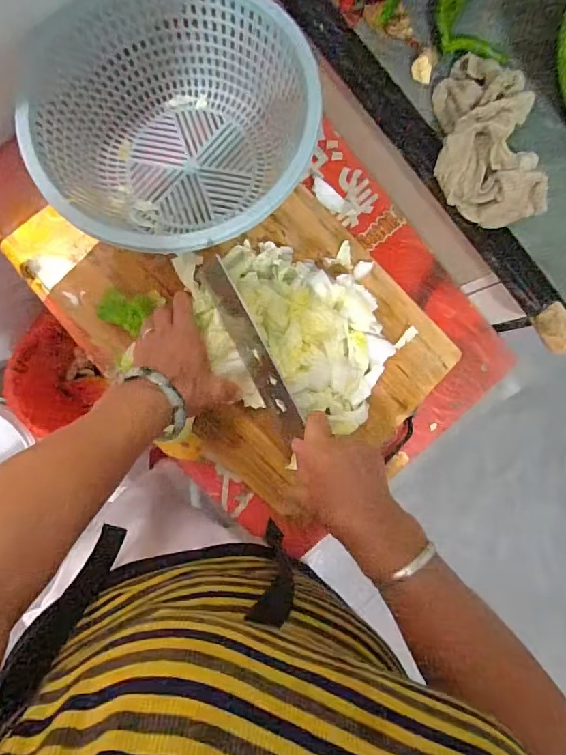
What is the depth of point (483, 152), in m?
0.393
